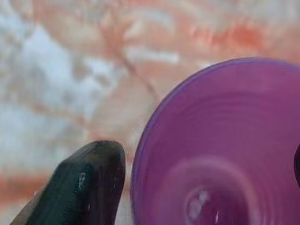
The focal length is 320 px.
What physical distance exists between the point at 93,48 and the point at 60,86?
37 mm

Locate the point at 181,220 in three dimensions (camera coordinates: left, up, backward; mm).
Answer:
(-15, -52, -151)

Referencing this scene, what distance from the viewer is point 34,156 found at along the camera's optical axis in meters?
0.173

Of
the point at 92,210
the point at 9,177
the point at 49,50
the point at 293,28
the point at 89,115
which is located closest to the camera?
the point at 92,210

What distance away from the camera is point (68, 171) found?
0.071 metres

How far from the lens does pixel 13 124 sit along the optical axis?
18.3cm

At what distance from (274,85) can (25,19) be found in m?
0.182

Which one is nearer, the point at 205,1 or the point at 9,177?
the point at 9,177

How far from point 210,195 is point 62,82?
0.112 m

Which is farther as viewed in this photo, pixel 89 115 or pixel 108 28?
pixel 108 28

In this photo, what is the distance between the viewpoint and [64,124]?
0.606ft

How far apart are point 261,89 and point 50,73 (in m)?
0.136

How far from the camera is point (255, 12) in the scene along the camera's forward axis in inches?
10.06

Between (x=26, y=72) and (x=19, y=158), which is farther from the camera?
(x=26, y=72)

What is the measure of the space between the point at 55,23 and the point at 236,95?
15.6 centimetres

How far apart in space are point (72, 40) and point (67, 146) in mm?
80

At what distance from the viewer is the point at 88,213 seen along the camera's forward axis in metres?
0.066

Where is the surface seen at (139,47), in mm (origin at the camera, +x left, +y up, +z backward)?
(7, 44, -223)

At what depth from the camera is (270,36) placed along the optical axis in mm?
239

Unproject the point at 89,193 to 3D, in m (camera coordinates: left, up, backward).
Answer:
(0.012, -0.017, -0.067)

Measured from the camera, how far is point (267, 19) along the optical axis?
0.251 meters

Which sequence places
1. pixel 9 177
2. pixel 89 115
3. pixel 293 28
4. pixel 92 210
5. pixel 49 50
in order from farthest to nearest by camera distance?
1. pixel 293 28
2. pixel 49 50
3. pixel 89 115
4. pixel 9 177
5. pixel 92 210

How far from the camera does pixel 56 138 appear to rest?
0.587ft
